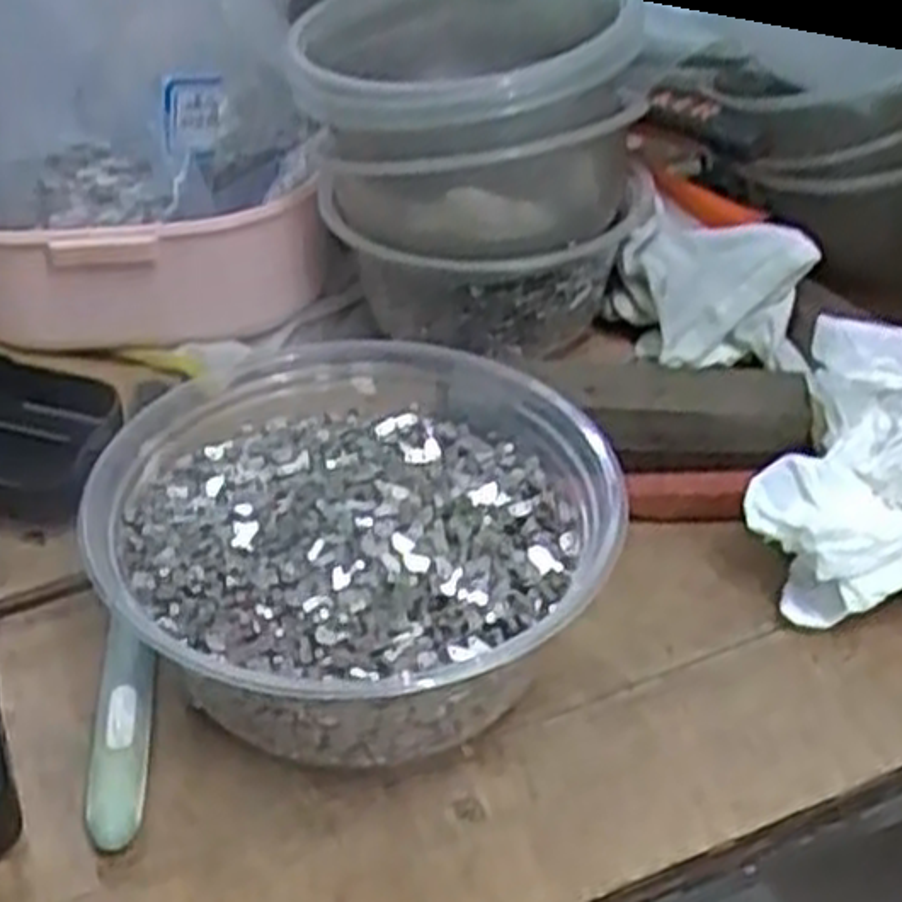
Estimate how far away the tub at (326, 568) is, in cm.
36.3
